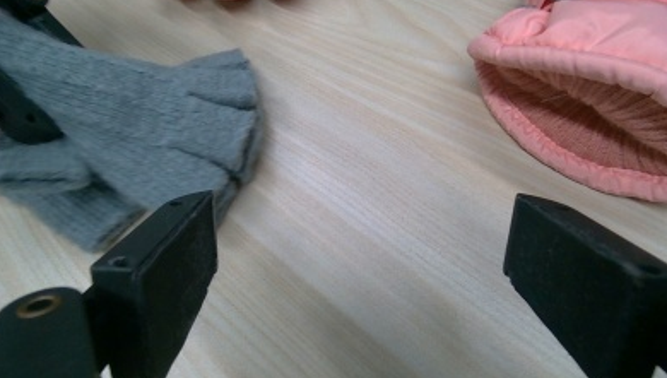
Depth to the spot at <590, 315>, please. I'd estimate 6.9cm.
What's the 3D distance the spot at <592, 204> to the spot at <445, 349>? Looks like 8.1cm.
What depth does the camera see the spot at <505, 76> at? Estimated at 16.1cm.
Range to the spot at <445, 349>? 12.3cm.
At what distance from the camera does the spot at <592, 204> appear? Roughly 14.4cm from the viewpoint.
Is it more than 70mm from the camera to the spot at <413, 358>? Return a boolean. True
